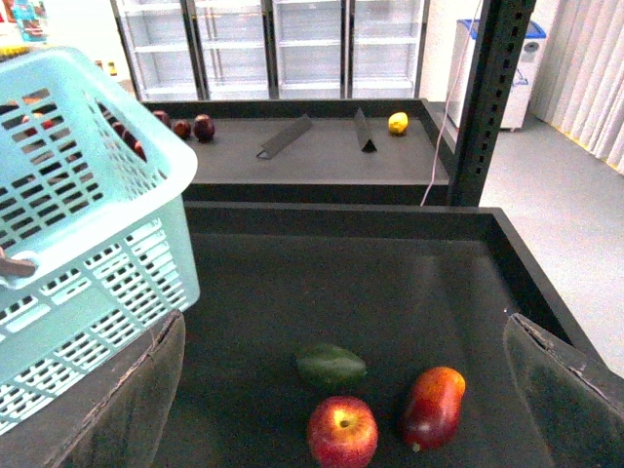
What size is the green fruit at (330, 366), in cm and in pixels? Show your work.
Actual size ~ 9.2 cm
Endpoints: (297, 366), (365, 366)
Apparent size = 365 - 297 = 68 px
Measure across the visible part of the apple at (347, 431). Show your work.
Actual size ~ 8.0 cm
Endpoints: (307, 431), (377, 431)
Apparent size = 377 - 307 = 70 px
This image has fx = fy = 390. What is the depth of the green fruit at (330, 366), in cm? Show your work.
Depth = focal length * actual size / apparent size = 390 * 9.2 / 68 = 52.8 cm
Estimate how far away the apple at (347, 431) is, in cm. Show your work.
Depth = focal length * actual size / apparent size = 390 * 8.0 / 70 = 44.6 cm
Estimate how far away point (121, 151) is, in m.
0.406
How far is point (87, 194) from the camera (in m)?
0.487
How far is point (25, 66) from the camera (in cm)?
39.9
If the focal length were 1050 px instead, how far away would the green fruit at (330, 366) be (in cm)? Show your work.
Depth = focal length * actual size / apparent size = 1050 * 9.2 / 68 = 142.1 cm
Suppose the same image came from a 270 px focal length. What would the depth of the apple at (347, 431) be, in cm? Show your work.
Depth = focal length * actual size / apparent size = 270 * 8.0 / 70 = 30.9 cm
